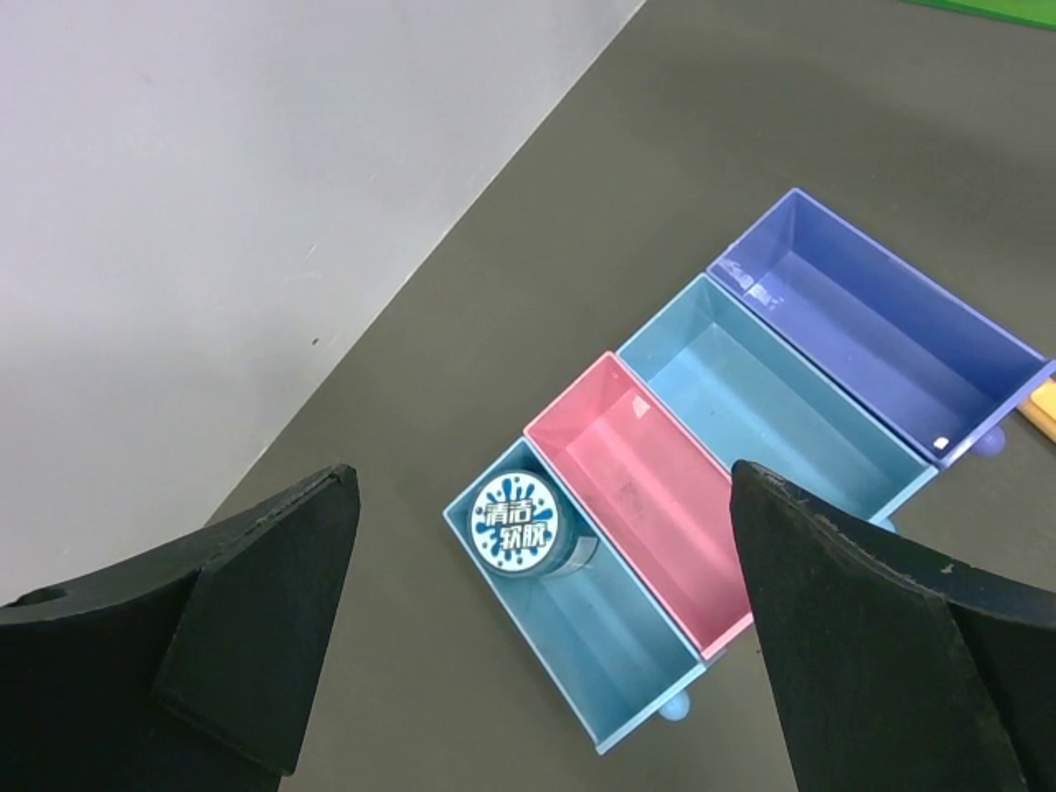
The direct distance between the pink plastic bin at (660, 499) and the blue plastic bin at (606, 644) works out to 10.1cm.
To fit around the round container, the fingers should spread 6.5cm.
